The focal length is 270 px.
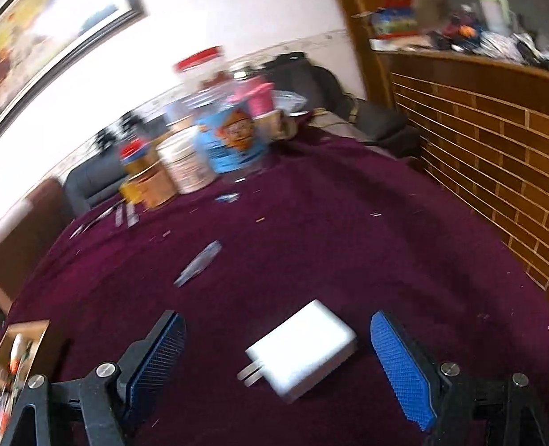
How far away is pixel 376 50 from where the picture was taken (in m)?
1.04

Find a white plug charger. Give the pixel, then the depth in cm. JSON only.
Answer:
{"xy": [305, 356], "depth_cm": 15.5}

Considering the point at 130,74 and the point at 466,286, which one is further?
the point at 130,74

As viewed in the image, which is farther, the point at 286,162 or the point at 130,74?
the point at 130,74

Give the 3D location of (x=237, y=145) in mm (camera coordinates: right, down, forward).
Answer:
(-58, -122, 418)

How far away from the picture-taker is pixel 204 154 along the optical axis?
47.3 centimetres

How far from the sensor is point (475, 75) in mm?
537

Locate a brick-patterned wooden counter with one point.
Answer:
(514, 160)

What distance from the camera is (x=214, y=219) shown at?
38.8cm

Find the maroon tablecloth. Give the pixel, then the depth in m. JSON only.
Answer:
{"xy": [336, 249], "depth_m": 0.259}

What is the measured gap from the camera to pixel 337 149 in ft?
1.25

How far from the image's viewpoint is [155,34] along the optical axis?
1252 mm

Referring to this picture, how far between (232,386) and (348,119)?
126.4cm

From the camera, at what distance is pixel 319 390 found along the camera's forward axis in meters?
0.16

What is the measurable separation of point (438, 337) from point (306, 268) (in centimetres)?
13.5

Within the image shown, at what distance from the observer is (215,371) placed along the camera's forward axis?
0.19 meters

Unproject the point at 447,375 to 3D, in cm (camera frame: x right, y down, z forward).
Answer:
(5.3, 4.5, 6.1)

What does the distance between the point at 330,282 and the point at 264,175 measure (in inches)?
9.97

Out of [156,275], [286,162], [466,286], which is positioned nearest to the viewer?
[466,286]

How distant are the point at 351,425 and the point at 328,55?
6.018ft
